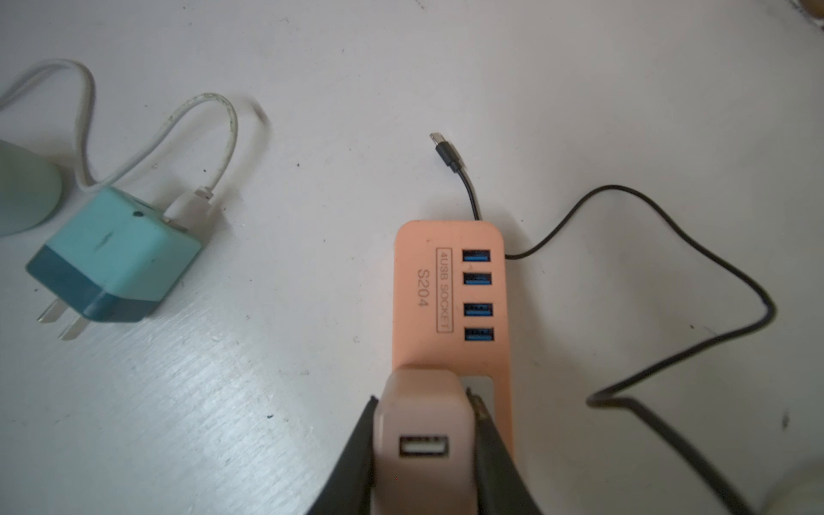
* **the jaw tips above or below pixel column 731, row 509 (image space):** above
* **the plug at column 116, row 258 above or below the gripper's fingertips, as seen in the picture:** above
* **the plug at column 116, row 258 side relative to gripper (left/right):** left
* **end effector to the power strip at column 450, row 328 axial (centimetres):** 3.2
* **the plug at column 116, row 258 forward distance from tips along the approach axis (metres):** 0.046
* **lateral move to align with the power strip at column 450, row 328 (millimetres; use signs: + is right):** 12
